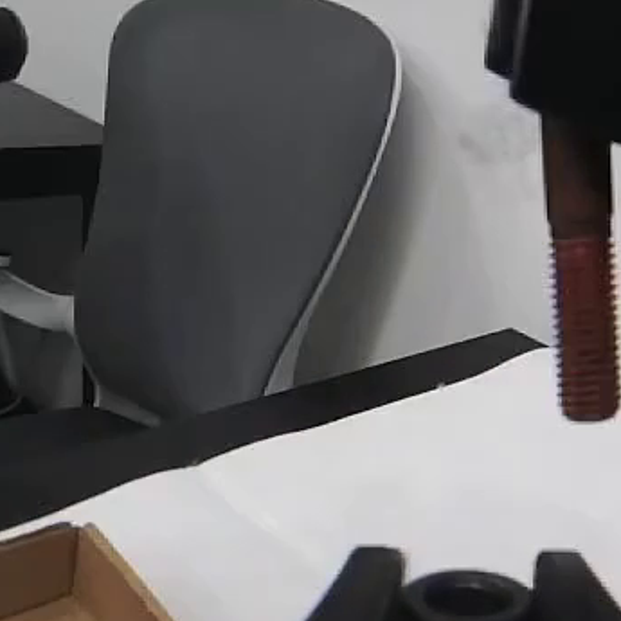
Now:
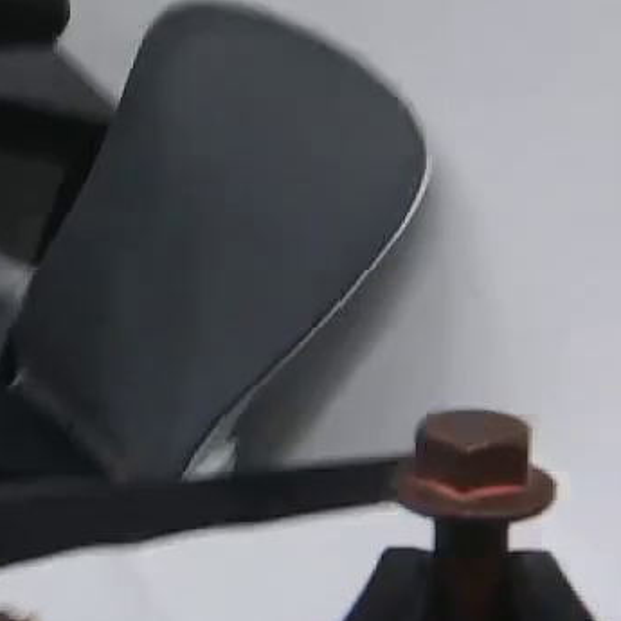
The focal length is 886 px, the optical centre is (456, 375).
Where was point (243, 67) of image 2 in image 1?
[198, 26]
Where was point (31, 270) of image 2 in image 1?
[71, 292]
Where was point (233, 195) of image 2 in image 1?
[224, 150]
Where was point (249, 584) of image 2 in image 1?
[316, 473]
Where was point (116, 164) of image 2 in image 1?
[114, 165]
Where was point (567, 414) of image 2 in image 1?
hidden
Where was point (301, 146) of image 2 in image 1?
[271, 79]
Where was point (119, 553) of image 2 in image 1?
[183, 473]
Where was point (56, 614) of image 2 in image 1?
[131, 533]
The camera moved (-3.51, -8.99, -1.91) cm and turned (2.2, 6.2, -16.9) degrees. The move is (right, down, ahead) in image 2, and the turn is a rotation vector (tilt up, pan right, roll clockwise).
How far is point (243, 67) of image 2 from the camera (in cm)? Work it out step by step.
Same point in image 1: (198, 26)
Lens distortion: small
Without the rotation = (198, 26) rotated by (-2.2, -6.2, 16.9) degrees = (208, -20)
Shift in y = -20 - 67 = -87 px
Pixels from centre = -20 - 375 = -395 px
Depth = (focal length * move down - pixels from centre * move ahead) / shift = (886 * (-8.99) - (-395) * (-1.91)) / (-87) = (-7965.14 - 754.45) / (-87) = -8719.59 / (-87) = 100.2 cm
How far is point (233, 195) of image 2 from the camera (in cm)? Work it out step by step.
Same point in image 1: (224, 150)
Lens distortion: small
Without the rotation = (224, 150) rotated by (-2.2, -6.2, 16.9) degrees = (196, 106)
Shift in y = 106 - 195 = -89 px
Pixels from centre = 106 - 375 = -269 px
Depth = (focal length * move down - pixels from centre * move ahead) / shift = (886 * (-8.99) - (-269) * (-1.91)) / (-89) = (-7965.14 - 513.79) / (-89) = -8478.93 / (-89) = 95.3 cm
